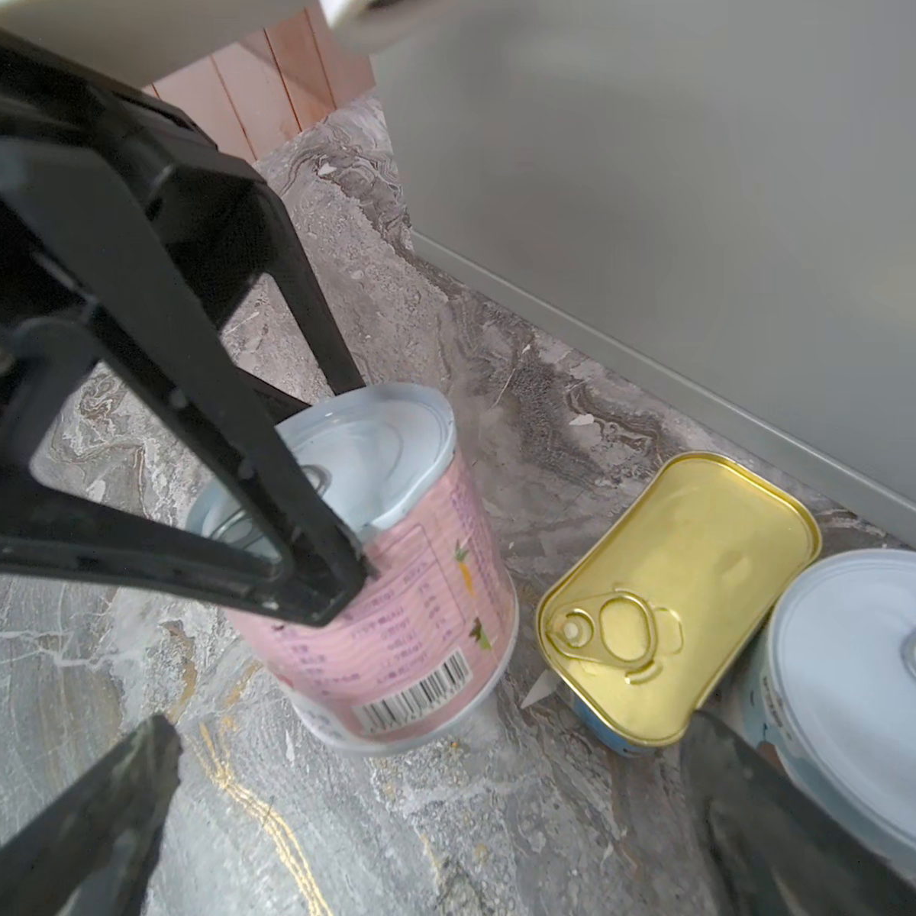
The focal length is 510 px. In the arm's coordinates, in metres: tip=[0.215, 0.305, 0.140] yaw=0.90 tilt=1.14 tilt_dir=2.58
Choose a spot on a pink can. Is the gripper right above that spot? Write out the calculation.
Pink can: at (385, 604)
Going straight down, the gripper lands at: (499, 806)
Error right in the picture ≈ -0.007 m
Error up in the picture ≈ 0.024 m
Picture right, in the arm's axes = (cos(yaw), sin(yaw)) = (cos(0.90), sin(0.90)) = (0.622, 0.783)
Picture up, in the arm's axes = (-sin(yaw), cos(yaw)) = (-0.783, 0.622)
Move = error right × picture right + error up × picture up = -0.007 × (0.622, 0.783) + 0.024 × (-0.783, 0.622) = (-0.023, 0.009) m
Target = tip + move = (0.215, 0.305) + (-0.023, 0.009) = (0.192, 0.314) m
Length of the move = √((-0.023)² + 0.009²) = 0.025 m
Lined up (within 0.02 m)? 0.025 ≥ 0.02, so no
